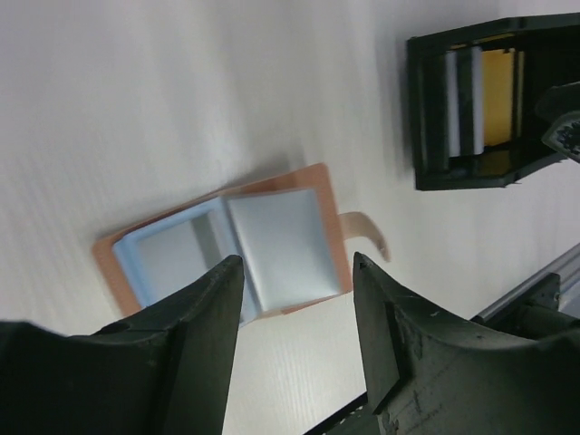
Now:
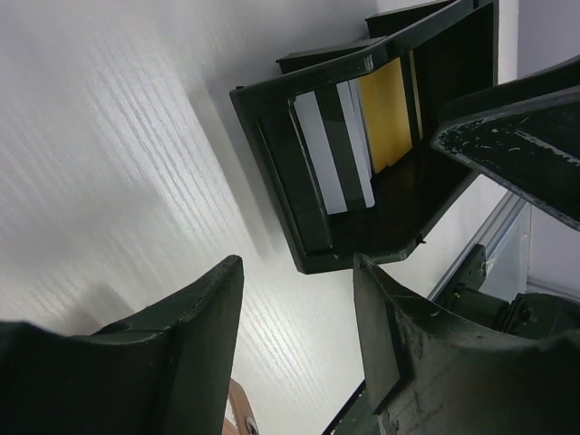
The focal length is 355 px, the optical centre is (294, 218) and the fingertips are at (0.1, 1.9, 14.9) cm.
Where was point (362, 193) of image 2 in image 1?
[473, 143]
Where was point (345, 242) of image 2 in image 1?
[456, 171]
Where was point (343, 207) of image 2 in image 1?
[457, 151]
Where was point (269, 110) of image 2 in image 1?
[429, 55]
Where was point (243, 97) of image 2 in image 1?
[415, 42]
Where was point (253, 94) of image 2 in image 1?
[423, 40]
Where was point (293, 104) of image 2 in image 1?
[445, 54]
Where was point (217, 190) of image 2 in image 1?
[371, 122]
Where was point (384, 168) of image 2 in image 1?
[487, 145]
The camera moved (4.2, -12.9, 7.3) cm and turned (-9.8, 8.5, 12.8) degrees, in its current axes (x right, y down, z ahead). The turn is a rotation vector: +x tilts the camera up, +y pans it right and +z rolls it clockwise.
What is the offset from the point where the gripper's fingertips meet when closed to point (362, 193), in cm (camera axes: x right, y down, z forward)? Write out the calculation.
In image 1: (473, 143)
Lens distortion: small
With the camera's turn undone = (473, 143) rotated by (9.8, -8.5, -12.8) degrees = (393, 50)
Disparity in y = 50 - 193 = -143 px
Pixels from centre = 50 - 218 = -168 px
Depth = (focal length * move down - pixels from centre * move ahead) / disparity = (355 * (-12.9) - (-168) * 7.3) / (-143) = (-4579.5 - (-1226.4)) / (-143) = -3353.1 / (-143) = 23.4 cm
Right of the camera = (x - centre x) * depth / focal length = (362 - 294) * 23.4 / 355 = 4.5 cm
Down from the camera = (y - centre y) * depth / focal length = (193 - 218) * 23.4 / 355 = -1.6 cm
Offset = (right, down, depth) - fingertips = (4.5, -1.6, 23.4) - (0.1, 1.9, 14.9) = (4.4, -3.5, 8.5) cm
Is that point where the fingertips would close? no
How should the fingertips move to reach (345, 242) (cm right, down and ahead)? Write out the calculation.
In image 1: (456, 171)
Lens distortion: small
With the camera's turn undone = (456, 171) rotated by (9.8, -8.5, -12.8) degrees = (381, 82)
Disparity in y = 82 - 242 = -160 px
Pixels from centre = 82 - 218 = -136 px
Depth = (focal length * move down - pixels from centre * move ahead) / disparity = (355 * (-12.9) - (-136) * 7.3) / (-160) = (-4579.5 - (-992.8)) / (-160) = -3586.7 / (-160) = 22.4 cm
Right of the camera = (x - centre x) * depth / focal length = (345 - 294) * 22.4 / 355 = 3.2 cm
Down from the camera = (y - centre y) * depth / focal length = (242 - 218) * 22.4 / 355 = 1.5 cm
Offset = (right, down, depth) - fingertips = (3.2, 1.5, 22.4) - (0.1, 1.9, 14.9) = (3.1, -0.4, 7.5) cm
Is that point where the fingertips would close? no
